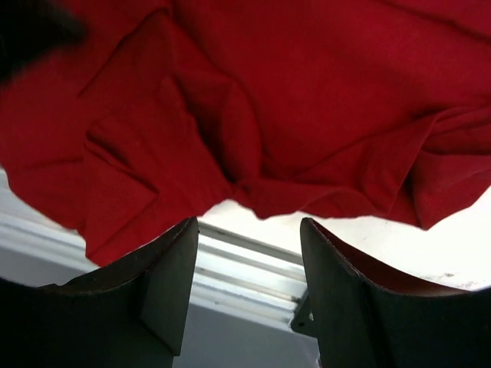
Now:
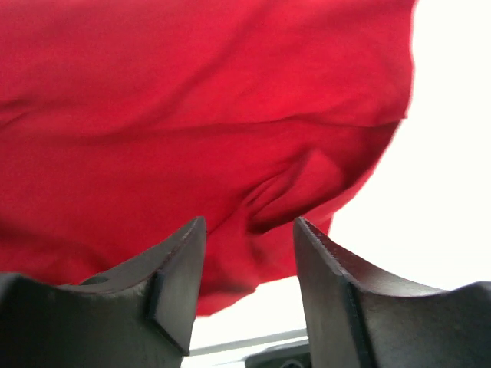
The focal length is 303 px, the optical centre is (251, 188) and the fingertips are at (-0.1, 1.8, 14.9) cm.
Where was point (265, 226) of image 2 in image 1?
[439, 152]
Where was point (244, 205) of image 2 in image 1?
[435, 119]
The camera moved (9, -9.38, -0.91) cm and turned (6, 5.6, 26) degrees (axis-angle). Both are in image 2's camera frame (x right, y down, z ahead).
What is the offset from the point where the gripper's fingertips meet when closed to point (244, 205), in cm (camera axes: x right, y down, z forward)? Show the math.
In image 1: (435, 119)
Lens distortion: small
Corrected for the turn = (435, 119) rotated by (-6, -5.6, -26) degrees = (355, 92)
Disparity in y = 92 - 205 = -113 px
Pixels from centre = 92 - 188 = -96 px
Depth = (focal length * move down - pixels from centre * move ahead) / disparity = (303 * (-9.38) - (-96) * (-0.91)) / (-113) = (-2842.14 - 87.36) / (-113) = -2929.5 / (-113) = 25.9 cm
Right of the camera = (x - centre x) * depth / focal length = (244 - 251) * 25.9 / 303 = -0.6 cm
Down from the camera = (y - centre y) * depth / focal length = (205 - 188) * 25.9 / 303 = 1.5 cm
Offset = (right, down, depth) - fingertips = (-0.6, 1.5, 25.9) - (-0.1, 1.8, 14.9) = (-0.5, -0.3, 11.0) cm
Between the fingers? no
